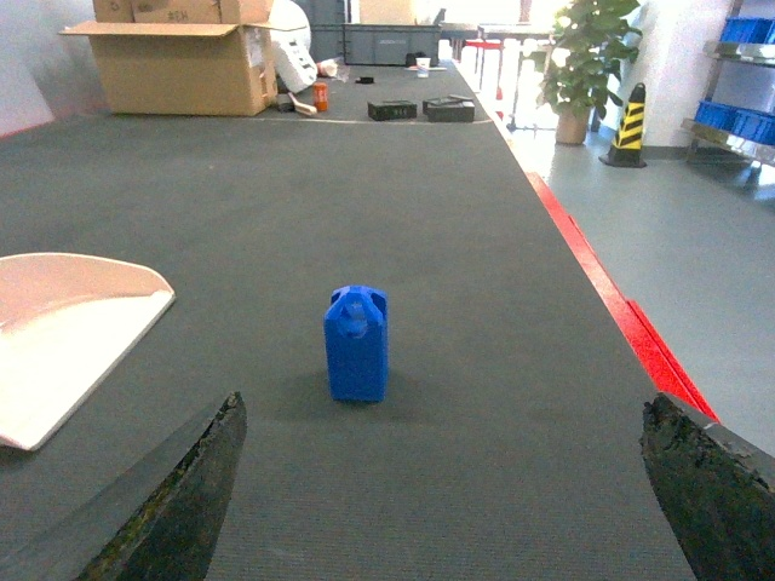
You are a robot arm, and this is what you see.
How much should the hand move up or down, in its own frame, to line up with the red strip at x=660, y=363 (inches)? Down by 8.1 inches.
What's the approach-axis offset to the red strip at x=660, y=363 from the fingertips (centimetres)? 28.2 centimetres.
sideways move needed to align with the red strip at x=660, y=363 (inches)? Right by 9.3 inches.
